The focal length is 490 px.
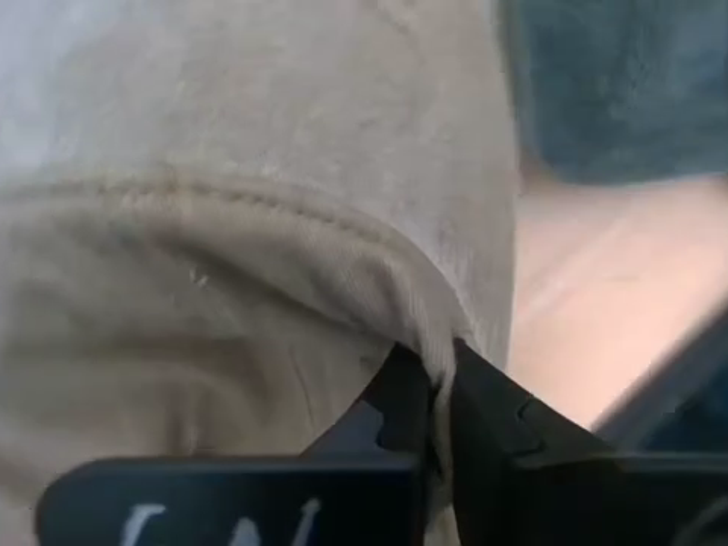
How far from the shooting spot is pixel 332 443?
62mm

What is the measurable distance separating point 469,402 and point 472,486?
0.012 meters

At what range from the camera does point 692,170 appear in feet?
0.597

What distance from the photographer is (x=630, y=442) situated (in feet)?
0.670

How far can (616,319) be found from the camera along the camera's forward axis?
0.197m

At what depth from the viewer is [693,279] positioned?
19.7cm

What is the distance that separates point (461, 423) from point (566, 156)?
0.132m

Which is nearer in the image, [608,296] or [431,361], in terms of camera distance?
[431,361]

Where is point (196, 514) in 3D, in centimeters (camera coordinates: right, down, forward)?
(-1.2, 1.7, 3.6)

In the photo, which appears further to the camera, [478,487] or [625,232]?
[625,232]

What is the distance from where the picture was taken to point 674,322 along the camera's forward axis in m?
0.200

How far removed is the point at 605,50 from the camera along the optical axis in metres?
0.169

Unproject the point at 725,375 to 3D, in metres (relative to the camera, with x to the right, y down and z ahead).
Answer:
(0.155, 0.044, 0.201)

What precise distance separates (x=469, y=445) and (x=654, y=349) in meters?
0.167

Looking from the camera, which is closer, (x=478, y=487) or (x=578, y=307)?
(x=478, y=487)

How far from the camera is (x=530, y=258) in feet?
0.620

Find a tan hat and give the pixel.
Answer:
(202,273)

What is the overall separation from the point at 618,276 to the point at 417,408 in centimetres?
15.7
